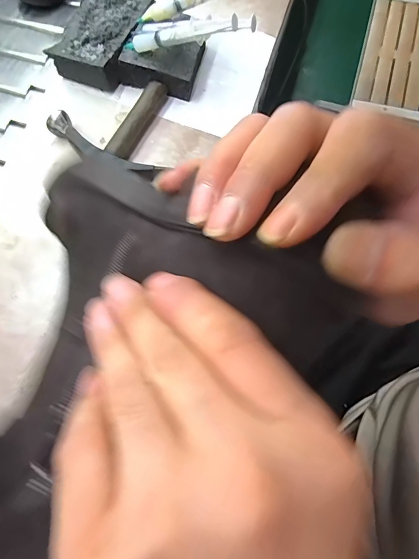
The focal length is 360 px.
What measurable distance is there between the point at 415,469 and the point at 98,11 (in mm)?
564

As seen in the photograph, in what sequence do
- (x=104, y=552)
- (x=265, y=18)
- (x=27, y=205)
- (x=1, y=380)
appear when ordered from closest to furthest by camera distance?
1. (x=104, y=552)
2. (x=1, y=380)
3. (x=27, y=205)
4. (x=265, y=18)

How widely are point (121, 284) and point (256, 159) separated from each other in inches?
3.12

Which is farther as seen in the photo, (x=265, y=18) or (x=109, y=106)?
(x=265, y=18)

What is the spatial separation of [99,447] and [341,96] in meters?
1.635

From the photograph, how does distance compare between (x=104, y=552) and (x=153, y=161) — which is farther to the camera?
(x=153, y=161)

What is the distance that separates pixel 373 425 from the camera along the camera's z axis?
34.9 cm

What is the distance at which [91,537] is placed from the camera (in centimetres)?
9.2

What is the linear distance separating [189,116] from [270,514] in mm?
419

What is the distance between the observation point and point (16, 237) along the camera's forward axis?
36.3cm

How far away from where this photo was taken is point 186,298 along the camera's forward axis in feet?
0.434

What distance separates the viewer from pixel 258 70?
17.22 inches

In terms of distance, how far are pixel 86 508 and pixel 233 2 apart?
0.568 m

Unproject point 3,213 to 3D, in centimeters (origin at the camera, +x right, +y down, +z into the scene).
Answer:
(-22.0, -7.0, 37.0)

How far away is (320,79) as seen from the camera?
53.76 inches

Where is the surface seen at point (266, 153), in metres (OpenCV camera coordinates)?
(0.021, -0.046, 0.129)

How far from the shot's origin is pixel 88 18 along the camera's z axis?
42.3cm

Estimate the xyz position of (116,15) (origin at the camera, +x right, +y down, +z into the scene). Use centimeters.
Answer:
(-11.4, -32.2, 42.2)

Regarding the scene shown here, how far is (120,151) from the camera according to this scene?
0.385 meters

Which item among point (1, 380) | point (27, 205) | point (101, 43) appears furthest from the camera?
point (101, 43)

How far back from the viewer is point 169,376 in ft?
0.395

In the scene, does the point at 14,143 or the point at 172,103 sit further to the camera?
the point at 14,143

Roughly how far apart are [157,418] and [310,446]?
0.046m
